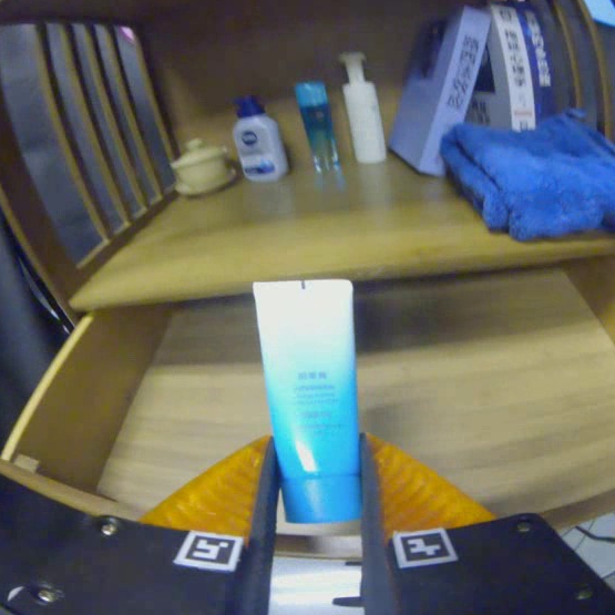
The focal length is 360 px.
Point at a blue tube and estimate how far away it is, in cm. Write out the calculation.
Position in the image: (307, 390)
Edges: (267, 412), (358, 407)
Size in the image = √((358 - 267)² + (412 - 407)²) = 91 px
Physical size ≈ 3.4 cm
Distance = focal length × physical size / size in the image = 360 × 3.4 / 91 = 13.5 cm
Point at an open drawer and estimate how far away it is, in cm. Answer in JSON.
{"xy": [491, 390], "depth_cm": 26.8}
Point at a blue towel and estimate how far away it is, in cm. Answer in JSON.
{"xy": [552, 180], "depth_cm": 20.1}
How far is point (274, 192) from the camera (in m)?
0.41
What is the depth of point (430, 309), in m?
0.36
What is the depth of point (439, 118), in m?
0.32
